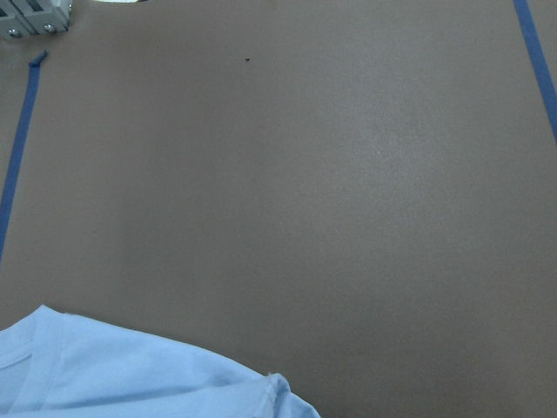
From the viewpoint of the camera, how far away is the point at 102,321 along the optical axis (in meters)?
0.263

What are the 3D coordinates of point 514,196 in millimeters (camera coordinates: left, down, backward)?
(-153, -7, -261)

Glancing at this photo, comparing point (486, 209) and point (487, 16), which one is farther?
point (487, 16)

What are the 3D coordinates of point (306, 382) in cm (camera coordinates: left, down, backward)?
(-1.6, 10.3, -23.7)

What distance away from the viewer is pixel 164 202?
0.289 m

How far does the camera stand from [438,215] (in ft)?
0.863

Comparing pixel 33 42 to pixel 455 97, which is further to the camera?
pixel 33 42

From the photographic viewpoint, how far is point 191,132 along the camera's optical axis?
30.7 cm

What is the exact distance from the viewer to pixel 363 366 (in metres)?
0.236

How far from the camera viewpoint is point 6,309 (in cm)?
27.4

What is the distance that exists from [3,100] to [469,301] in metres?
0.392

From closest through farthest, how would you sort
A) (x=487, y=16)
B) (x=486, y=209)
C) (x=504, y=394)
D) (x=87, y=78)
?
(x=504, y=394)
(x=486, y=209)
(x=487, y=16)
(x=87, y=78)

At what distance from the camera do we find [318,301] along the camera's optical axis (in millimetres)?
252

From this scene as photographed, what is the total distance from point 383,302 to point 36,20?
14.07 inches

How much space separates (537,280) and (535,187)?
6.2cm

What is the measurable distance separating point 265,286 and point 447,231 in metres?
0.123

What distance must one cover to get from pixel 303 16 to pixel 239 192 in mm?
163

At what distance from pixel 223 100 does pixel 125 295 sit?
0.527 feet

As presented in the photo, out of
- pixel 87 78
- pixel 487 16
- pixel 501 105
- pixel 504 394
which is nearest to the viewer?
pixel 504 394

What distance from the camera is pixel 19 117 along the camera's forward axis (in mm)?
332

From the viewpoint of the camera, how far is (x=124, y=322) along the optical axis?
0.262 metres

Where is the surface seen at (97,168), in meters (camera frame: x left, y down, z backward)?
(0.139, -0.030, -0.306)

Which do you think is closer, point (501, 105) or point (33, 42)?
point (501, 105)
